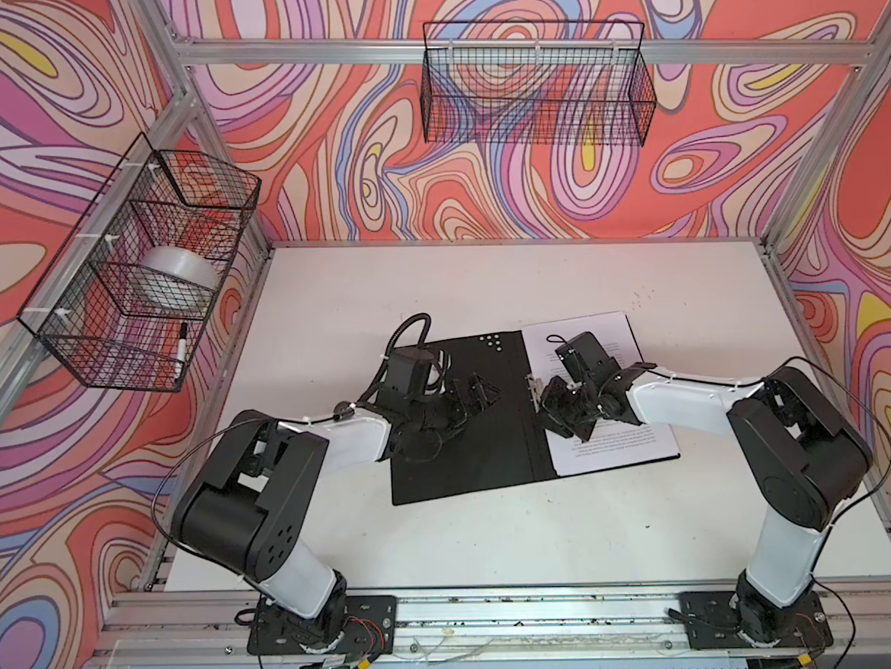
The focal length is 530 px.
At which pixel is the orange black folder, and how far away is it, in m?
(508, 445), 0.916 m
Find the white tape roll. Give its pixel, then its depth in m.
(174, 279), 0.709 m
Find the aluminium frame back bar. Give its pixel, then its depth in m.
(612, 52), 0.904 m
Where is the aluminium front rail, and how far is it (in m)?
(139, 624), 0.757 m
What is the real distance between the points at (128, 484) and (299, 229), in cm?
62.7
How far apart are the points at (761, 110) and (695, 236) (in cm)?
33.4
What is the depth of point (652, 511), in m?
0.856
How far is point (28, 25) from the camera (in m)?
0.646
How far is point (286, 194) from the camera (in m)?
1.170
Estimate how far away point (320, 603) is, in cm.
63.1
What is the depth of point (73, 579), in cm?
69.6
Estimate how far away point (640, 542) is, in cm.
82.6
